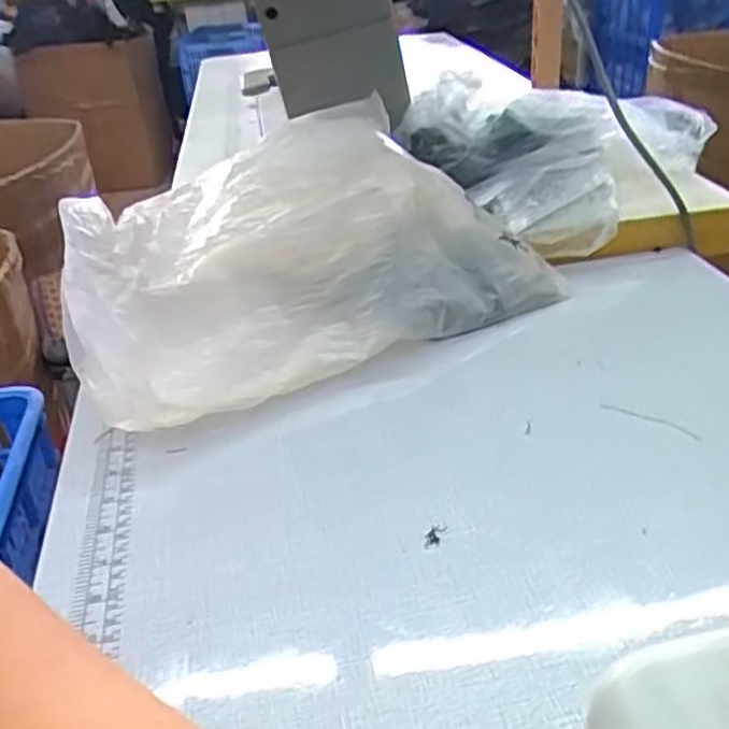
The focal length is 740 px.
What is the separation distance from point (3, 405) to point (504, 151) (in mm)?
614

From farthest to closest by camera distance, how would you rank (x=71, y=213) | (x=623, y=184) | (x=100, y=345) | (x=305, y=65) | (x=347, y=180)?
(x=305, y=65)
(x=623, y=184)
(x=347, y=180)
(x=71, y=213)
(x=100, y=345)

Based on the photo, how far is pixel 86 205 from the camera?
592 mm

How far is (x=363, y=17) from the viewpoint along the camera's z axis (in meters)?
0.794

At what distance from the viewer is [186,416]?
478 mm

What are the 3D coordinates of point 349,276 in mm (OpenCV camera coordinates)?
(-11, -67, 566)

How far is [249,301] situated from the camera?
1.761ft

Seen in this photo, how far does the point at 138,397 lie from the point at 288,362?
0.348ft

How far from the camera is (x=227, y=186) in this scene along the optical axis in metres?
0.655

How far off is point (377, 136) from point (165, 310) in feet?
0.944

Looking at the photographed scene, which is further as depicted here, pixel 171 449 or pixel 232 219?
pixel 232 219

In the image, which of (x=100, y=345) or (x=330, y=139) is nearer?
(x=100, y=345)

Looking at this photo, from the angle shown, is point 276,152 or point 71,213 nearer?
point 71,213

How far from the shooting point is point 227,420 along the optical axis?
0.490 meters

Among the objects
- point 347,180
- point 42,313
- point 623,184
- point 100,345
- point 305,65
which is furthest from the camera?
point 42,313

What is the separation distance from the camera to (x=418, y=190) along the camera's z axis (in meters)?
0.614

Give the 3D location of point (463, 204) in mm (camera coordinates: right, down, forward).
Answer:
(84, -134, 623)

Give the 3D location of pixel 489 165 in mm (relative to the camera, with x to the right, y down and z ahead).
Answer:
(124, -198, 736)

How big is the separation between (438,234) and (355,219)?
6.7cm

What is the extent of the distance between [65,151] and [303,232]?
1209 mm

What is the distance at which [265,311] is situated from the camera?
0.538 meters

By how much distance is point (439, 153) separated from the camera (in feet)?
2.572

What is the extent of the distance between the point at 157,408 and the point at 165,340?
49mm
